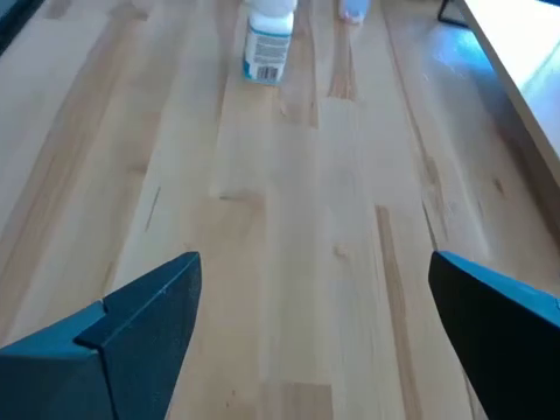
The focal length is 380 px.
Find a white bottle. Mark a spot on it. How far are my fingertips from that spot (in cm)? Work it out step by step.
Where the fingertips would meet: at (329, 275), depth ≈ 10.9 cm
White bottle: at (280, 19), depth ≈ 31.8 cm
Ahead = object depth - fingertip depth = 31.8 - 10.9 = 20.9 cm
Right of the fingertips ≈ -2.0 cm
Down from the fingertips ≈ -17.9 cm
Distance = √(ahead² + right² + down²) = √(20.9² + (-2.0)² + (-17.9)²) = 27.6 cm
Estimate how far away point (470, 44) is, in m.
0.497
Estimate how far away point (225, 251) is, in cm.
24.9
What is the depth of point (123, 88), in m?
0.322
